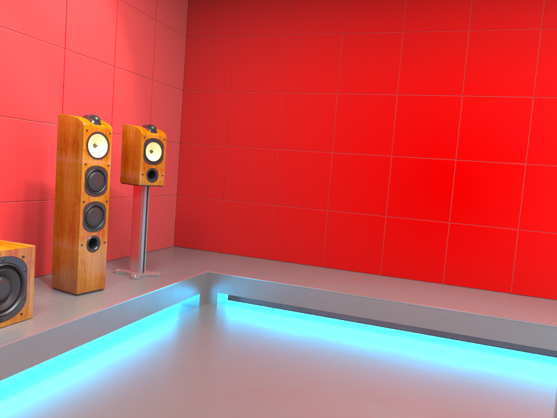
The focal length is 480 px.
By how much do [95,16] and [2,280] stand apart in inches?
82.2

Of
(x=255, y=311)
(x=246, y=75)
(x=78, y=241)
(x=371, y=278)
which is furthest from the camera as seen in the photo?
(x=246, y=75)

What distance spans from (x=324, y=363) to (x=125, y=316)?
1167mm

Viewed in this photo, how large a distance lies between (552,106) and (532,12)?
2.35 feet

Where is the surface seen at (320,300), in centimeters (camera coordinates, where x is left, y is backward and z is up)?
(-29, -341, -64)

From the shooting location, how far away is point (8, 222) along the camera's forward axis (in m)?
2.90

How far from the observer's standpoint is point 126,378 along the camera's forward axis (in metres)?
2.34

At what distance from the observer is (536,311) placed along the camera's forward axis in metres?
3.25

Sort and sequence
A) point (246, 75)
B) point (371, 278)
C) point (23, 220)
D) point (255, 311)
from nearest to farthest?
point (23, 220) < point (255, 311) < point (371, 278) < point (246, 75)

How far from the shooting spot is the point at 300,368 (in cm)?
262

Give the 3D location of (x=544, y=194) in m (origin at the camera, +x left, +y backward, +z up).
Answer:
(-1.99, -3.62, 0.11)

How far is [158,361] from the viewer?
2575 mm

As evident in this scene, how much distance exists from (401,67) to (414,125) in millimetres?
490

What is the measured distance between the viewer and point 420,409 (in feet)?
7.40

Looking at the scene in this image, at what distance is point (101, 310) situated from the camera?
2.57m

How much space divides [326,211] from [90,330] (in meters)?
2.26

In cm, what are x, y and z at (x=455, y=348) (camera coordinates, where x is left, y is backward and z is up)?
(-114, -312, -90)

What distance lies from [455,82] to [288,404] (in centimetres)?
280

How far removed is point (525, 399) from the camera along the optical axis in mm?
2441

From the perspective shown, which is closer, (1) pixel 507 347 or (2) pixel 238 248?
(1) pixel 507 347

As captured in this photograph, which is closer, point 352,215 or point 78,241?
point 78,241

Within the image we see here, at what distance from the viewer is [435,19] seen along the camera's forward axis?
381 cm

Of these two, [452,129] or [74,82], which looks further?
[452,129]
